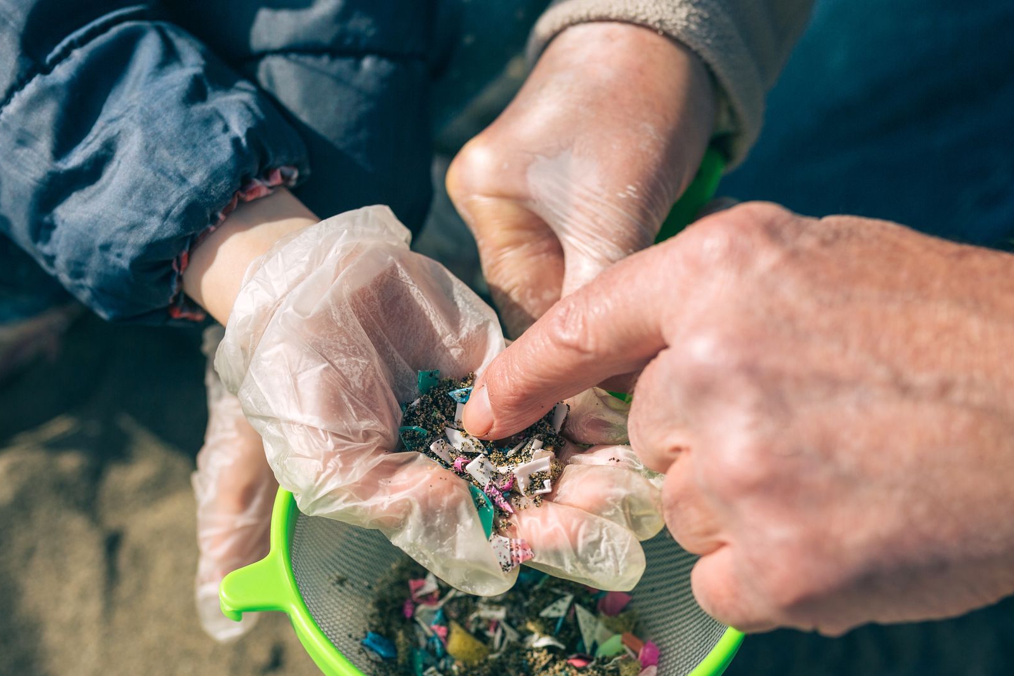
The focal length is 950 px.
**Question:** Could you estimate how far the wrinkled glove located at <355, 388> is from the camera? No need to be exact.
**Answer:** 25 cm

